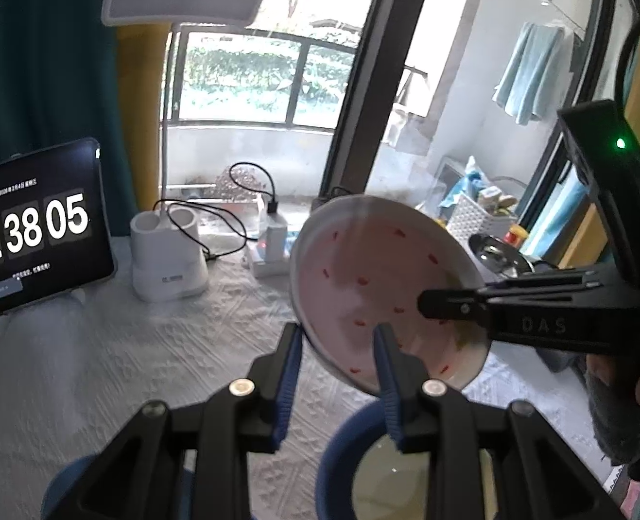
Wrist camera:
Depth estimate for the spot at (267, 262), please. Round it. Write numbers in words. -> Thirty-nine centimetres.
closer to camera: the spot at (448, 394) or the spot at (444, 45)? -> The spot at (448, 394).
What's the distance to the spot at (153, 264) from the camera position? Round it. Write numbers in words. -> Thirty-three centimetres.
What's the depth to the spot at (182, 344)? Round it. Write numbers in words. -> Twenty-nine centimetres.
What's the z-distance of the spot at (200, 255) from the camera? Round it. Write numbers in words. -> Thirty-eight centimetres.
